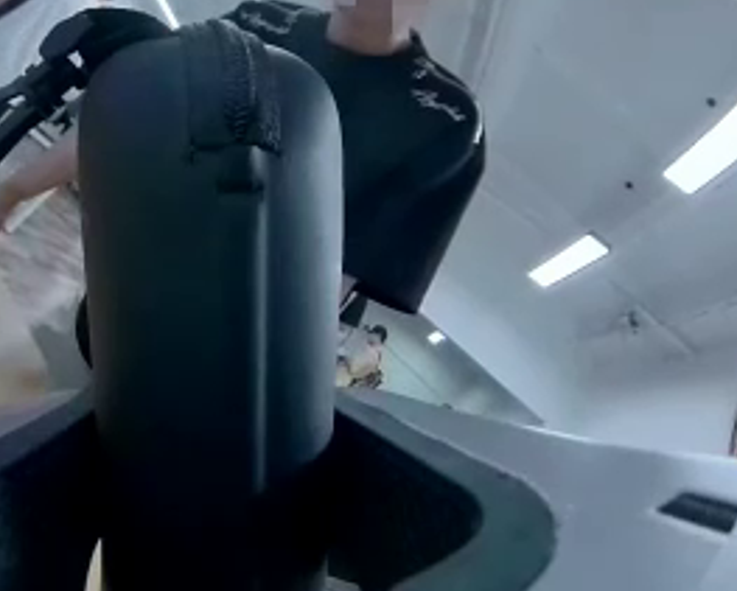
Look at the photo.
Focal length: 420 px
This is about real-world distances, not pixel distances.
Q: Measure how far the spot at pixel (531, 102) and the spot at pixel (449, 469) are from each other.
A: 3.579 m
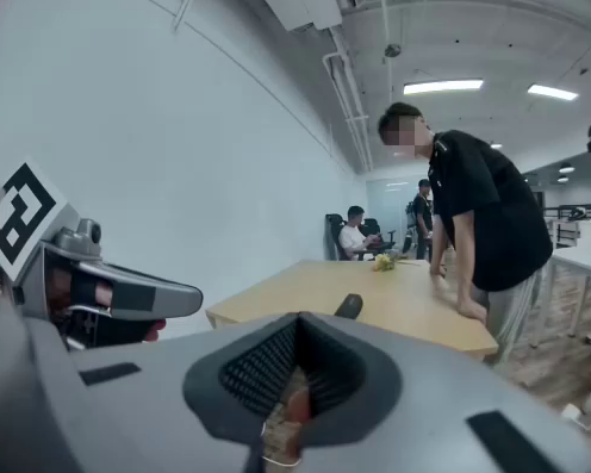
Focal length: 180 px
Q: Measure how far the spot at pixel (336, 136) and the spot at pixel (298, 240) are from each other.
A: 2.655 m
